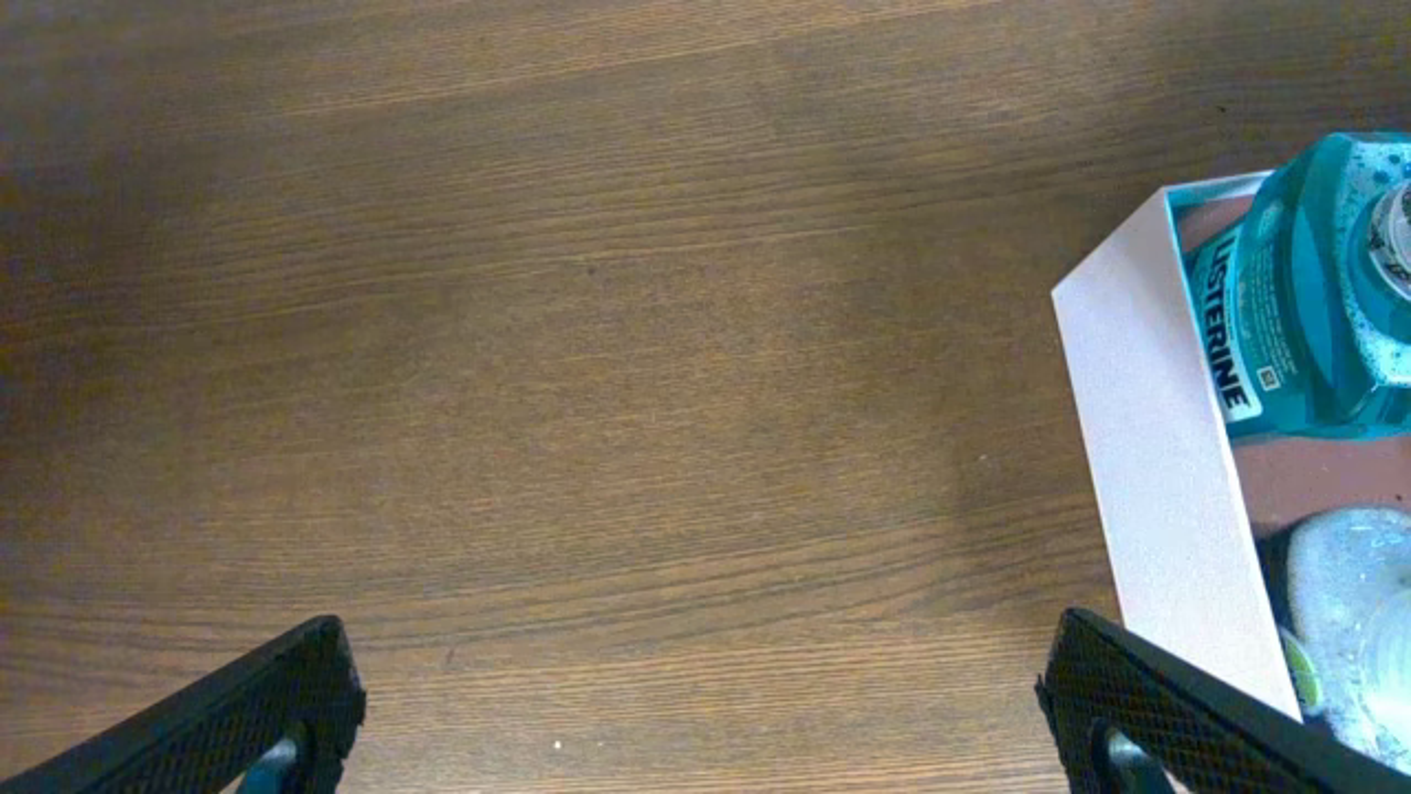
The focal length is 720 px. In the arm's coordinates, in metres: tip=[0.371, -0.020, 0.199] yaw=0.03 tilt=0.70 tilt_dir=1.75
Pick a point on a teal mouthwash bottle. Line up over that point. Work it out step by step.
Teal mouthwash bottle: at (1301, 276)
Where the gripper would land: (767, 595)
Gap right in the picture ≈ 0.140 m
Gap up in the picture ≈ 0.082 m
Picture right, in the arm's axes = (cos(yaw), sin(yaw)) = (cos(0.03), sin(0.03)) = (1.000, 0.030)
Picture up, in the arm's axes = (-sin(yaw), cos(yaw)) = (-0.030, 1.000)
Move = gap right · picture right + gap up · picture up = 0.140 · (1.000, 0.030) + 0.082 · (-0.030, 1.000) = (0.138, 0.086) m
Target = tip + move = (0.371, -0.020) + (0.138, 0.086) = (0.509, 0.066) m
Length of the move = √(0.138² + 0.086²) = 0.163 m
Lined up already (within 0.02 m)? 0.163 ≥ 0.02, so no
